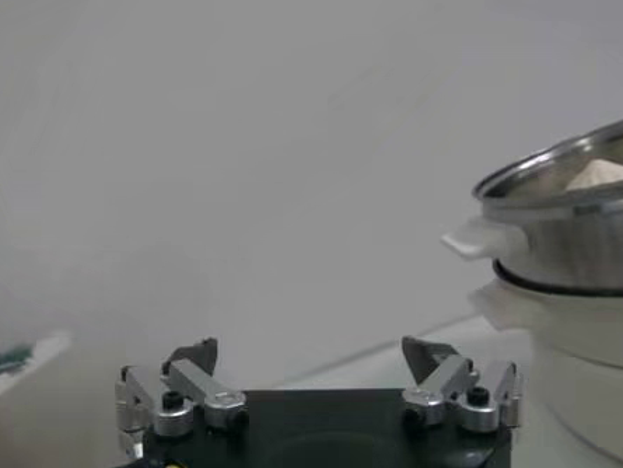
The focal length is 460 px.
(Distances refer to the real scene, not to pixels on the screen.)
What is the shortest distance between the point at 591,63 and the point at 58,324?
864mm

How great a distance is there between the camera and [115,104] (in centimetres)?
64.1

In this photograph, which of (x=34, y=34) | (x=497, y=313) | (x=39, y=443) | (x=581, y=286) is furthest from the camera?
(x=39, y=443)

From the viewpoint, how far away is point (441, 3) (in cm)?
63.7

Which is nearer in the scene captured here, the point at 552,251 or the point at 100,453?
the point at 552,251

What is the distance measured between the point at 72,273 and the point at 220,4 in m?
0.444

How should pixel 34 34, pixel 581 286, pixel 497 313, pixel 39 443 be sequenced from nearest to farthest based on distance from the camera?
1. pixel 581 286
2. pixel 497 313
3. pixel 34 34
4. pixel 39 443

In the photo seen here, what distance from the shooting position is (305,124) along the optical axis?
0.655 metres

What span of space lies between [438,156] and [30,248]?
0.618 metres

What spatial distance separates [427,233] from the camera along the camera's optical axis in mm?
683

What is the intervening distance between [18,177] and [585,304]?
71.0 cm

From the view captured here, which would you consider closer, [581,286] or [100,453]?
[581,286]

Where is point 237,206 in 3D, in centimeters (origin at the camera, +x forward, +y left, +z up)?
(66.8, 10.9, 3.9)

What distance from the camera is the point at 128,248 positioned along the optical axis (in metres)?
0.670

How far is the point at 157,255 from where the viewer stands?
2.207 ft

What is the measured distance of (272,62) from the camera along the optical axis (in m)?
0.640

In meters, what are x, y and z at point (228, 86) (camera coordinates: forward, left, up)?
(0.644, 0.117, 0.207)

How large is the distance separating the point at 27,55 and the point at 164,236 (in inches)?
12.50

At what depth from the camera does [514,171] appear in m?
0.475

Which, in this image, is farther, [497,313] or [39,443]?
[39,443]

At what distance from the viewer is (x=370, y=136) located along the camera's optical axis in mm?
661

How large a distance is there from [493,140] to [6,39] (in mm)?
704

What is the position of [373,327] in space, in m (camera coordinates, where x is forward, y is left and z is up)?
(0.699, -0.092, -0.140)
